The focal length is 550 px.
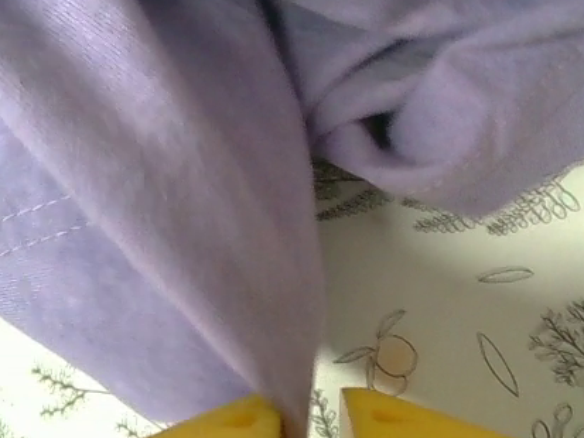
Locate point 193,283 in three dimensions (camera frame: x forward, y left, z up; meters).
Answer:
(0.083, 0.015, -0.010)

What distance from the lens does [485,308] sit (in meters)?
0.117

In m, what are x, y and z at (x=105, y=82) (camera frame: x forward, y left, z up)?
(0.081, 0.027, 0.020)

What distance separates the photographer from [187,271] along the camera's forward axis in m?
0.083

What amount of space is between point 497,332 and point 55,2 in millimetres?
102

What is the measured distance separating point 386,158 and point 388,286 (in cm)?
3.0

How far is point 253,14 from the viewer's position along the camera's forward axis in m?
0.109

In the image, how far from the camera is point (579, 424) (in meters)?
0.107

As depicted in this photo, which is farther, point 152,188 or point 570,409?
point 570,409

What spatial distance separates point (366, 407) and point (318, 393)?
1.87 inches

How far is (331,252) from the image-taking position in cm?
13.3

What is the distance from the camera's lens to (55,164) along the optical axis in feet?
0.257

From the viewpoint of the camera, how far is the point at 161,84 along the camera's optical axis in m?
0.082

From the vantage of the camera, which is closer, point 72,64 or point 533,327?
point 72,64

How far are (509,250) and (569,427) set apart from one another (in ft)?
0.120

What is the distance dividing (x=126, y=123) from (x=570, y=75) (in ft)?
0.285

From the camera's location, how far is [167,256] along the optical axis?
0.082 meters

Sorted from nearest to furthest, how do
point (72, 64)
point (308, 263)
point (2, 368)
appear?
1. point (72, 64)
2. point (308, 263)
3. point (2, 368)

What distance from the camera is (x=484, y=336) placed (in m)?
0.117

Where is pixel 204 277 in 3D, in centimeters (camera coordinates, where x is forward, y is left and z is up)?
(8.3, 1.3, -0.9)

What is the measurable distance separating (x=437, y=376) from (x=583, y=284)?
1.40 inches

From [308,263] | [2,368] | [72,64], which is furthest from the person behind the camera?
[2,368]
